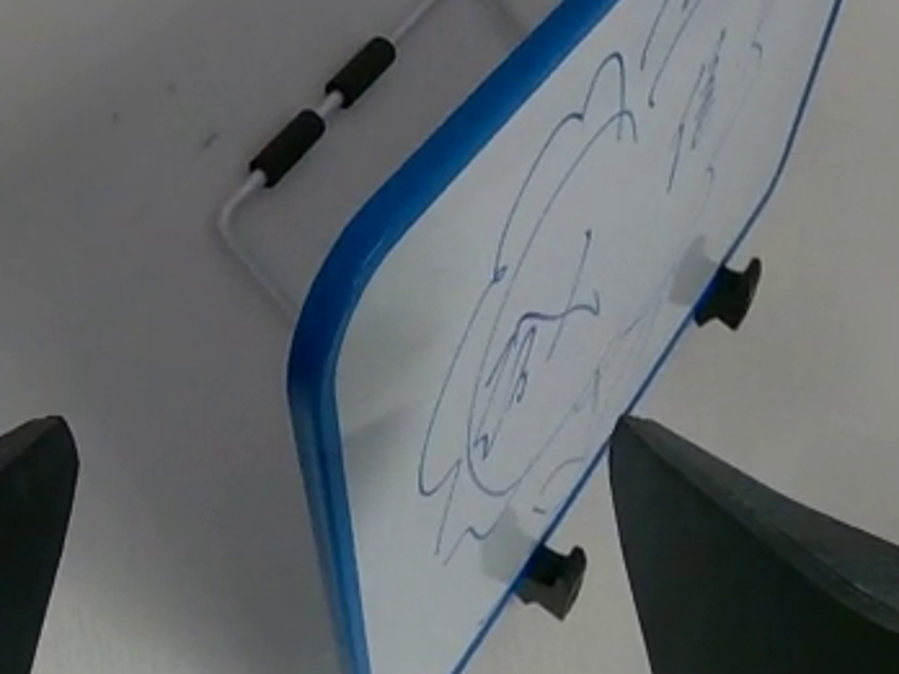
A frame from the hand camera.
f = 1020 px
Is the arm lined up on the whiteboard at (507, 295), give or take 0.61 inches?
No
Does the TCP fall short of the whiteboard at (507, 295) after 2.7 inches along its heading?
No
